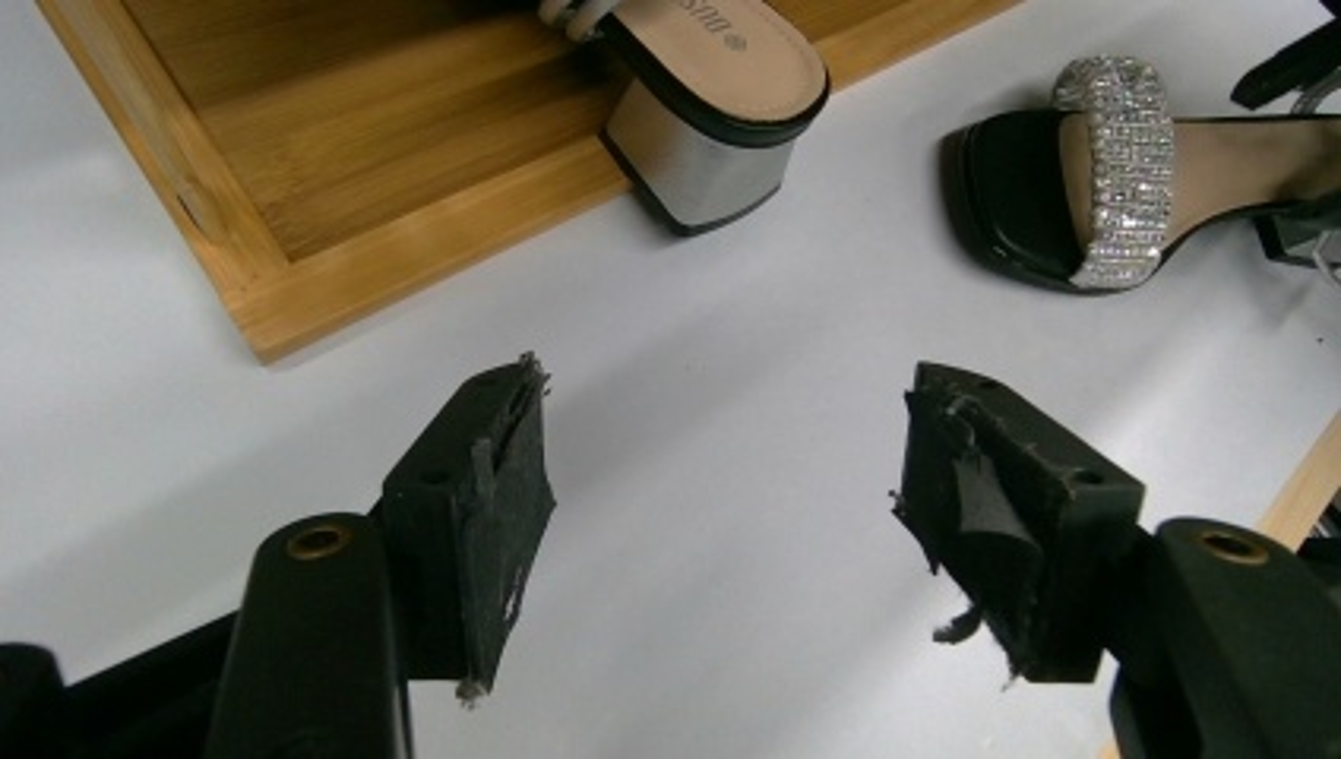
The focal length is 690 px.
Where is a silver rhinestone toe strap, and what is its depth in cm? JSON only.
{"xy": [1111, 86], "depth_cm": 26.9}
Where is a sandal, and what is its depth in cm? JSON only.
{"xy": [1083, 222], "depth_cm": 26.8}
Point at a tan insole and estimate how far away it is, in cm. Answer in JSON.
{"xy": [729, 45], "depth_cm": 20.1}
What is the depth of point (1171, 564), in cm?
6.3
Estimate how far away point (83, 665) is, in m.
0.157
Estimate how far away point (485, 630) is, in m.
0.077
